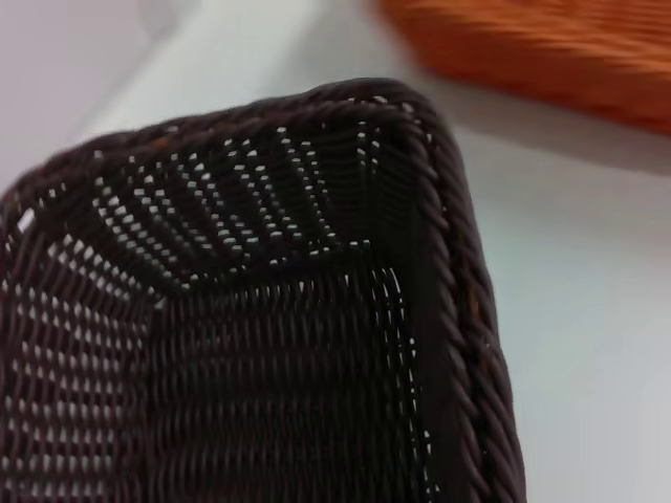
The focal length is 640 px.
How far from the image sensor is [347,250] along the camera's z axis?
1.130 feet

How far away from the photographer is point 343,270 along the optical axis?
34.1 centimetres

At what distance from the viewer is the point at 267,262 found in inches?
13.84

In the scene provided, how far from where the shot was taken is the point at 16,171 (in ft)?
1.301

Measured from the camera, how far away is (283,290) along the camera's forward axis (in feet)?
1.128

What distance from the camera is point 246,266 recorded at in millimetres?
353
